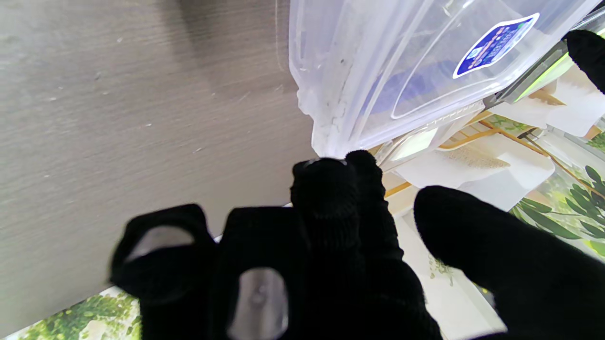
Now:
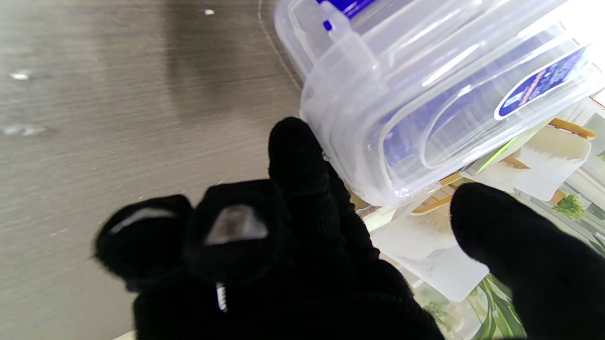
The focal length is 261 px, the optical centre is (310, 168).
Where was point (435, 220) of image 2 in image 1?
[465, 155]
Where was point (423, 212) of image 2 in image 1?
[452, 148]
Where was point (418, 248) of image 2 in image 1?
[448, 180]
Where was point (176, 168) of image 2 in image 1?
[246, 57]
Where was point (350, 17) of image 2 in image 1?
out of view
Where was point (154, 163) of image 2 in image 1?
[229, 48]
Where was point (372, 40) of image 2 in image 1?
out of view
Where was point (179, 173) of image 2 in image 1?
[248, 65]
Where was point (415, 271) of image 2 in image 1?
hidden
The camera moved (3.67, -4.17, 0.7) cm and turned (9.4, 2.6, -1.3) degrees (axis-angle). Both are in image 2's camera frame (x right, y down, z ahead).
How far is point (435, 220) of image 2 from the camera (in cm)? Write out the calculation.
Match in image 1: (465, 155)
Lens distortion: small
With the camera's turn undone = (465, 155) rotated by (-9.4, -2.6, 1.3) degrees = (450, 201)
Disparity in y = 201 - 220 = -19 px
Pixels from centre = 201 - 168 = 33 px
Depth = (focal length * move down - pixels from centre * move ahead) / disparity = (261 * (-4.17) - 33 * 0.7) / (-19) = (-1088.37 - 23.1) / (-19) = -1111.47 / (-19) = 58.5 cm
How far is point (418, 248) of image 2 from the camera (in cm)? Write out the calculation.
Match in image 1: (448, 180)
Lens distortion: small
With the camera's turn undone = (448, 180) rotated by (-9.4, -2.6, 1.3) degrees = (435, 226)
Disparity in y = 226 - 248 = -22 px
Pixels from centre = 226 - 168 = 58 px
Depth = (focal length * move down - pixels from centre * move ahead) / disparity = (261 * (-4.17) - 58 * 0.7) / (-22) = (-1088.37 - 40.6) / (-22) = -1128.97 / (-22) = 51.3 cm
